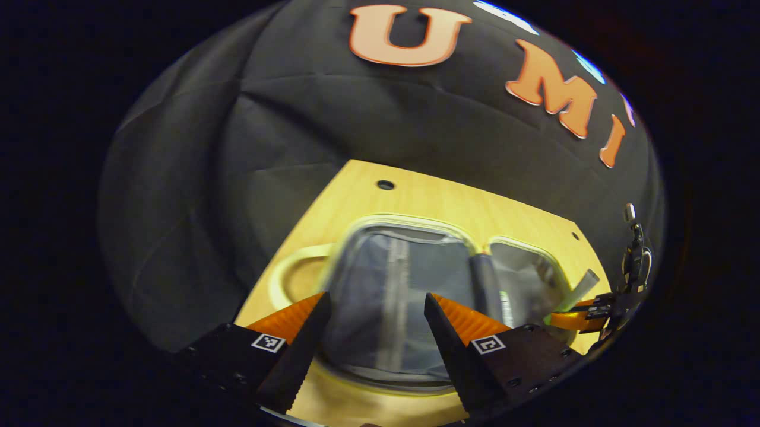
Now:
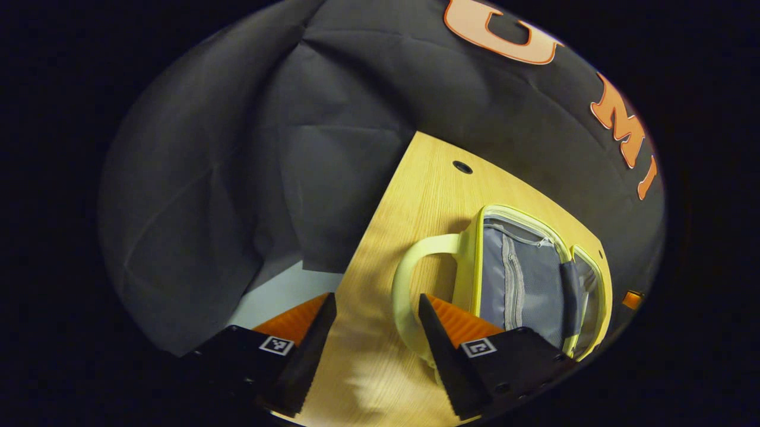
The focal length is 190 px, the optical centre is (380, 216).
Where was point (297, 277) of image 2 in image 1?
hidden
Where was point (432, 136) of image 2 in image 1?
[364, 161]
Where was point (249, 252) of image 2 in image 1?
[232, 284]
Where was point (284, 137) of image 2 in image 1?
[242, 182]
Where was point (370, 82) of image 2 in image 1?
[302, 123]
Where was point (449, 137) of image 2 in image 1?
[380, 159]
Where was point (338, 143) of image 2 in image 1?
[285, 181]
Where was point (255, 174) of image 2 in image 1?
[225, 216]
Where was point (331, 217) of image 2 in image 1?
hidden
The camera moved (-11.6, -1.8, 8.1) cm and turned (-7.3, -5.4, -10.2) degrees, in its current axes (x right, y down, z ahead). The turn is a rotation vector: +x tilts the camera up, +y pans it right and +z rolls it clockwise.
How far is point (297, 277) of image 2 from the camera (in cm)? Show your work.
In image 1: hidden, so can't triangulate
Depth ≈ 78.9 cm
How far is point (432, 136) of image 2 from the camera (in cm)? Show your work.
In image 1: (364, 161)
Lens distortion: too large to triangulate
Depth ≈ 53.5 cm
